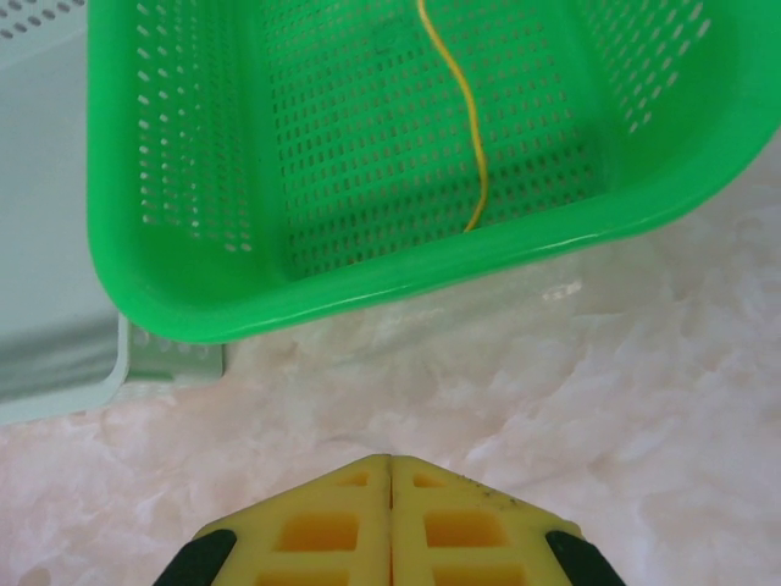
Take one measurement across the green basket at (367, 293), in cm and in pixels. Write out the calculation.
True size ~ 24.5 cm
Edge pixels: (88, 171), (741, 171)
Size in the image = 741 - 88 = 653 px
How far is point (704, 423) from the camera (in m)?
0.20
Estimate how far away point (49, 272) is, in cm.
33.9
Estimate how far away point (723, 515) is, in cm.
19.5
